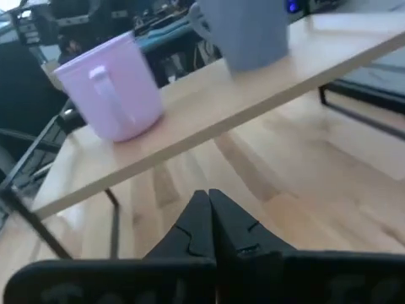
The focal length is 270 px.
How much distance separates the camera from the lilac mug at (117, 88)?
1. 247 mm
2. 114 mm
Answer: 1. 247 mm
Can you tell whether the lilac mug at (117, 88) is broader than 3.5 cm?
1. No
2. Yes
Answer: 2. Yes
